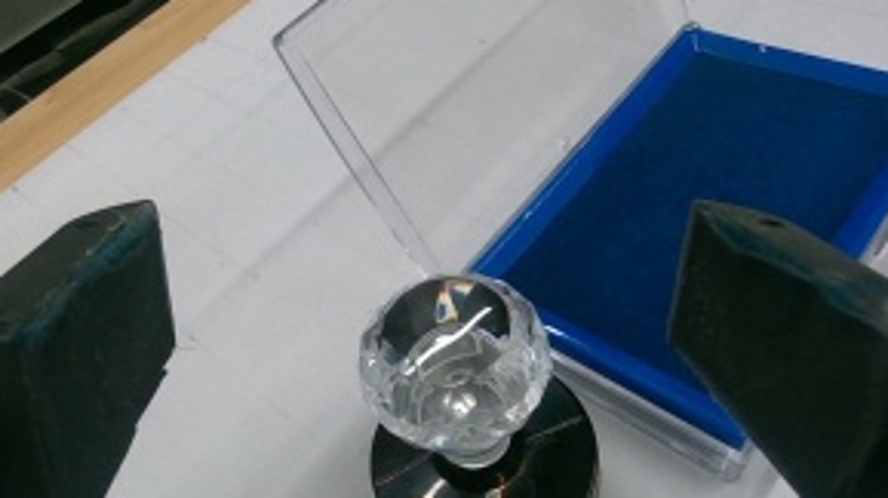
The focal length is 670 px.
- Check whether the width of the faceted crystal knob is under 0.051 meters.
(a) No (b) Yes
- b
